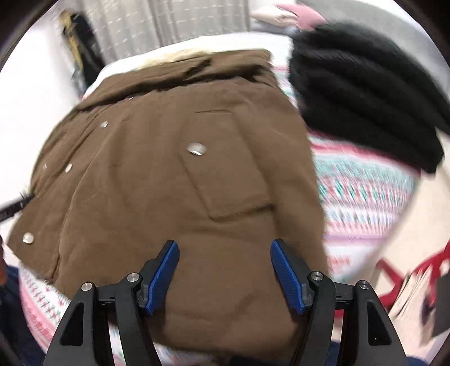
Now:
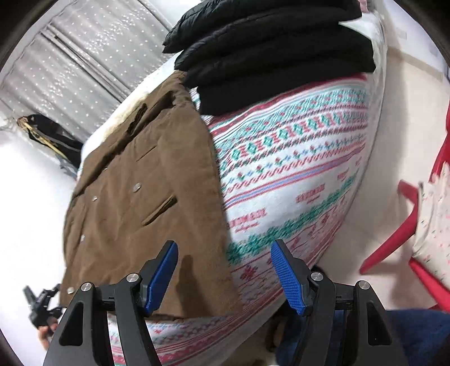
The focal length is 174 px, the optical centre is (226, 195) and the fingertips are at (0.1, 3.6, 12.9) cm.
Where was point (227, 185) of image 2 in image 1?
[329, 216]
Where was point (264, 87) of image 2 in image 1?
[363, 134]
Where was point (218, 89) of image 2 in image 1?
[328, 105]
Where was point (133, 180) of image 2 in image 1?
[187, 134]
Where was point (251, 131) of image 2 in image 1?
[351, 172]
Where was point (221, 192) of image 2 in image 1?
[323, 219]
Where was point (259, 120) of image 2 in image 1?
[356, 164]
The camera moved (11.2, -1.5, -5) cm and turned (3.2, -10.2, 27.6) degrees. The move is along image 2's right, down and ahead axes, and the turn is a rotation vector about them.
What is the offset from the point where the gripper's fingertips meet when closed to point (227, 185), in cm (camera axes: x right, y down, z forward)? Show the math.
Same point in image 1: (329, 216)
Lens distortion: too large to triangulate
Estimated depth ≈ 17.1 cm
Right of the camera = (x − centre x) × depth / focal length = (227 − 226) × 17.1 / 174 = 0.1 cm
Down from the camera = (y − centre y) × depth / focal length = (185 − 195) × 17.1 / 174 = -1.0 cm
From the fingertips = (right, down, depth) − fingertips = (0.1, -1.0, 17.1) − (0.1, 3.6, 12.9) = (0.0, -4.6, 4.2) cm
Between the fingers? no
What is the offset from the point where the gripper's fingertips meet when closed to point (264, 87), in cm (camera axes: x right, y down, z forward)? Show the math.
Same point in image 1: (363, 134)
Lens distortion: too large to triangulate
Estimated depth ≈ 20.3 cm
Right of the camera ≈ 5.3 cm
Down from the camera ≈ -14.9 cm
From the fingertips = (right, down, depth) − fingertips = (5.3, -14.9, 20.3) − (0.1, 3.6, 12.9) = (5.2, -18.5, 7.4) cm
Between the fingers? no
